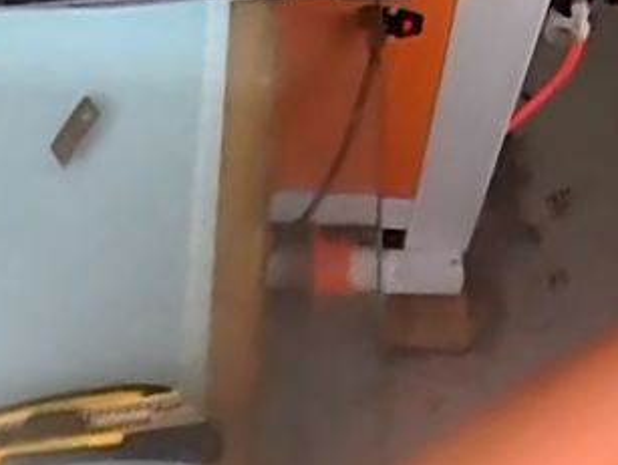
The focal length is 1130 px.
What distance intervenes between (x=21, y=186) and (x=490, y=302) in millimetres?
1079

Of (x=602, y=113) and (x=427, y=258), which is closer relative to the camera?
(x=427, y=258)

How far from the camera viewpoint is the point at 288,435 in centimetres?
137.4

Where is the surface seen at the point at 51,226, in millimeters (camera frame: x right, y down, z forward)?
(-153, -4, 664)

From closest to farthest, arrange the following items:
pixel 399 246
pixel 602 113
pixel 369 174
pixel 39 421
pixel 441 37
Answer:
pixel 39 421
pixel 441 37
pixel 369 174
pixel 399 246
pixel 602 113

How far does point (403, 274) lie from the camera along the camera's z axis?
1424 mm

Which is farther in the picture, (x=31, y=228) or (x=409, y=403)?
(x=409, y=403)

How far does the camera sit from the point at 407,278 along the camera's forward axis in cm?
142.8

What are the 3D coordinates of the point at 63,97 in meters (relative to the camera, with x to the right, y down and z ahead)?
(-0.149, -0.082, 0.681)

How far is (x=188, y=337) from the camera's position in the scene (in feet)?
2.07

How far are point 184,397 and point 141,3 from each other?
9.46 inches

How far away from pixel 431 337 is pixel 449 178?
0.755 ft

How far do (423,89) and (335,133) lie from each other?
4.18 inches

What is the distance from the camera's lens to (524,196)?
65.34 inches

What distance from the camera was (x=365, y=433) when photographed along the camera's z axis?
4.594 ft

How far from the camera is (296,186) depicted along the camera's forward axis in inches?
49.74

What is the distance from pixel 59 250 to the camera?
65.9 centimetres

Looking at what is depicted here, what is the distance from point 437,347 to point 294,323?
190 millimetres

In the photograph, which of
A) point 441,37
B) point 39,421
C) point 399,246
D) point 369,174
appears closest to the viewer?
point 39,421

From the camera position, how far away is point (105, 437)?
591 millimetres

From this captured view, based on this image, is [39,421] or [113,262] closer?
[39,421]

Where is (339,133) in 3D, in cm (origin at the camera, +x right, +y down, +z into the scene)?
(3.3, -10.7, 122.3)
